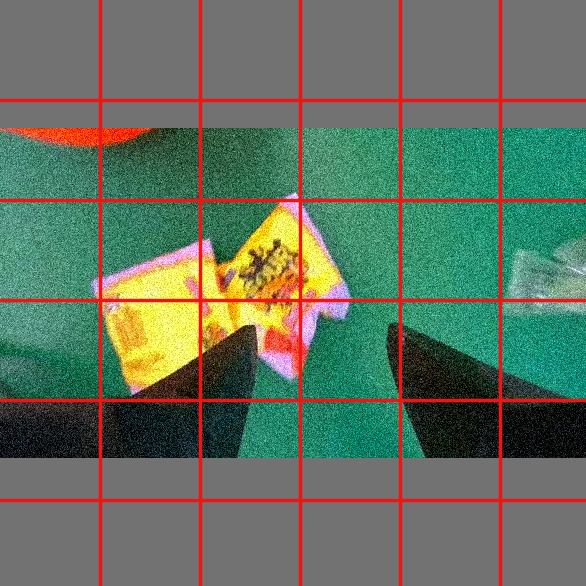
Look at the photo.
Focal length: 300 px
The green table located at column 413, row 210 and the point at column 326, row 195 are 0.05 m apart.
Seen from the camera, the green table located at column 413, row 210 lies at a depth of 0.17 m.
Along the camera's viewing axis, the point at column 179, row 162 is 0.17 m out.
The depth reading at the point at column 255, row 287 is 0.17 m.
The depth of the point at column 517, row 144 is 0.17 m.
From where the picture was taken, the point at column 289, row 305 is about 0.16 m away.
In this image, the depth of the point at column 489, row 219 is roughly 0.17 m.
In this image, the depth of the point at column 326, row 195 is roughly 0.17 m.
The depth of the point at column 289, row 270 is 0.17 m.
